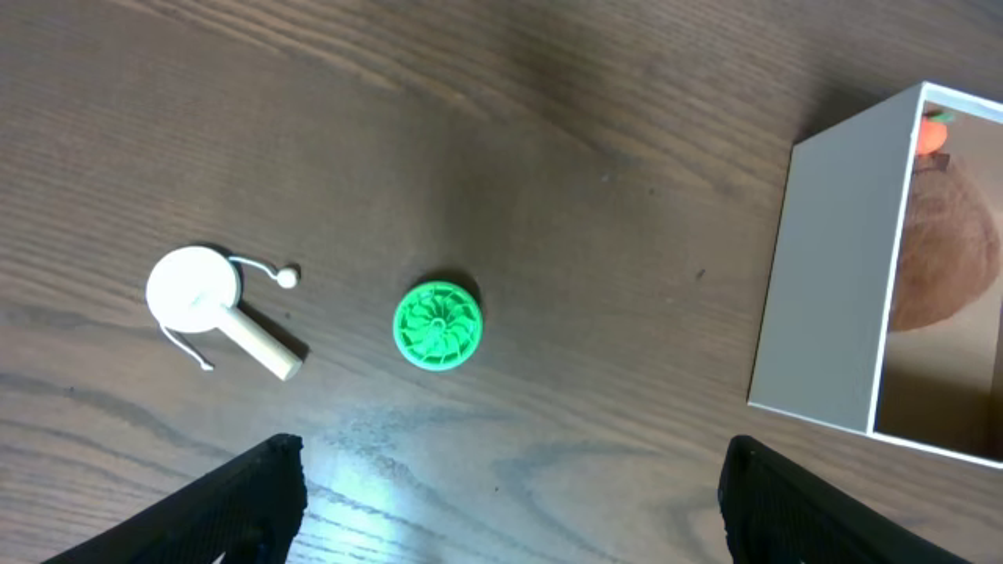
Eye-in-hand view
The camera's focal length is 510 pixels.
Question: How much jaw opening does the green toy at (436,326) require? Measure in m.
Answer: Approximately 0.05 m.

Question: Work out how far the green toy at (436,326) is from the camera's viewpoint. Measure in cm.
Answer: Approximately 30 cm.

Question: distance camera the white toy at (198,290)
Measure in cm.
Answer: Approximately 30 cm.

